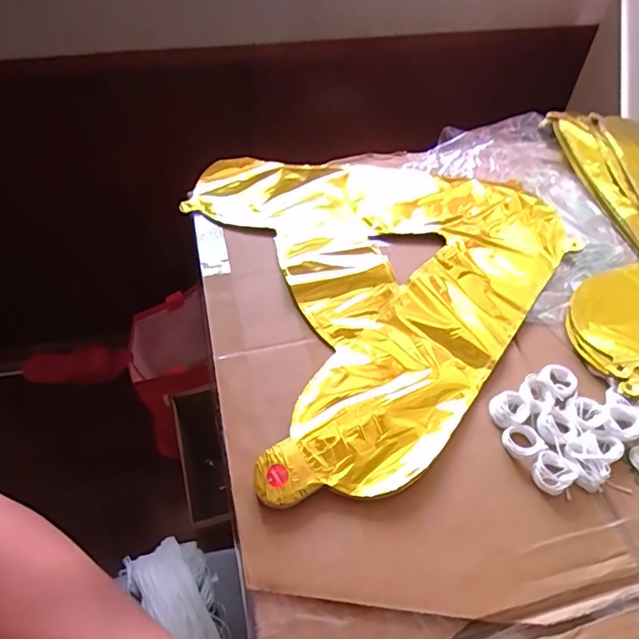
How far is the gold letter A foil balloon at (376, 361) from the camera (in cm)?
48.5
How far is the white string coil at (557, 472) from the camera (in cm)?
36.4
